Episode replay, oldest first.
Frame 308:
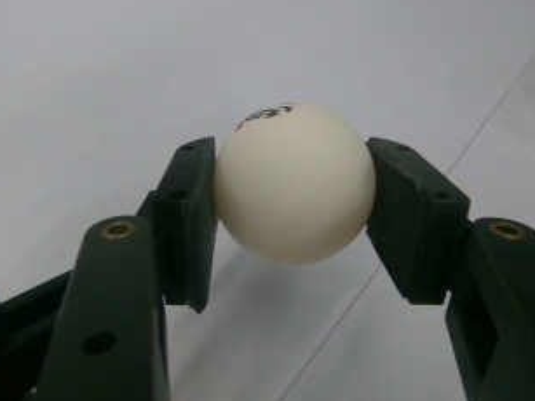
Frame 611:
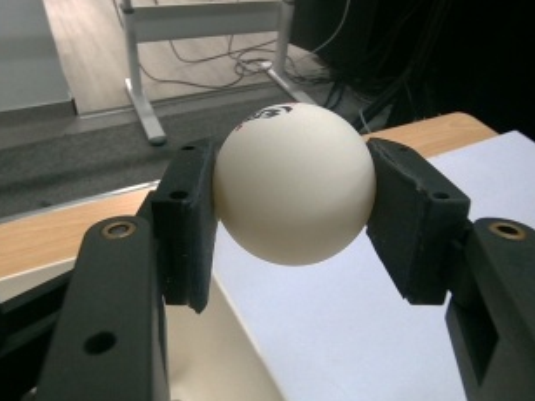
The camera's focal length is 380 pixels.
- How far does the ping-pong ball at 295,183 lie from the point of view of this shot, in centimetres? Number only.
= 9.5
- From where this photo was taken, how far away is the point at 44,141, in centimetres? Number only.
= 152.5
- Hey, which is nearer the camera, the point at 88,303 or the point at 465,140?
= point at 88,303
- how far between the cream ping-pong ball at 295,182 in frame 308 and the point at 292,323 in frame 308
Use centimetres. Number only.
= 6.5
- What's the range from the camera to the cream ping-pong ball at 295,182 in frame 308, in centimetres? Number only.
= 9.0
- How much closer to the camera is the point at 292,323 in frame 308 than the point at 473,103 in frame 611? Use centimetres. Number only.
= 137.0
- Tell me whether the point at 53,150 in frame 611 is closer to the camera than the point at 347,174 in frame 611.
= Nope
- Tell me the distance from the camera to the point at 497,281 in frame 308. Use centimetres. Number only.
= 6.4
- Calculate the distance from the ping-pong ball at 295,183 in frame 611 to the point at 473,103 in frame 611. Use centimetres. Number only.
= 167.0
